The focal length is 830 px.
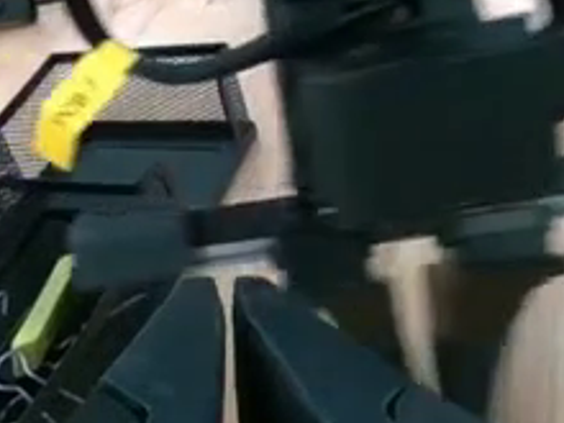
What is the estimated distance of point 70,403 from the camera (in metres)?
0.277

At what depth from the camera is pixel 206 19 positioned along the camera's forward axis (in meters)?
0.526

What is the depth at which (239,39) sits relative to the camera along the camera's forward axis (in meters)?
0.494

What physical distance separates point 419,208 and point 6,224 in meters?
0.206

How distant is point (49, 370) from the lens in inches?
11.39

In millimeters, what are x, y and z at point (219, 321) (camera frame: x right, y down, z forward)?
(-7, 12, 92)

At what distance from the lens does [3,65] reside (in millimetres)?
546

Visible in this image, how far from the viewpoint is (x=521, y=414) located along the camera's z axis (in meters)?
0.270

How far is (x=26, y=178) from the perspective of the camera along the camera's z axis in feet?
1.122

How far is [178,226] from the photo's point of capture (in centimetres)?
22.2

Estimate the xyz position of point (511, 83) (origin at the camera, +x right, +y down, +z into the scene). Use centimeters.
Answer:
(4.4, -2.5, 17.0)

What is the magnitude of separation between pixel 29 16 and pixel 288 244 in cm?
43.2

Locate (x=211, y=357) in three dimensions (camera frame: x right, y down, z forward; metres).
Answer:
(-0.007, 0.014, 0.081)

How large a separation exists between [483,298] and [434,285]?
0.040ft

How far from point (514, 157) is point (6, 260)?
21.8 cm

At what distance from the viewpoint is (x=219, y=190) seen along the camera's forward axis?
380mm
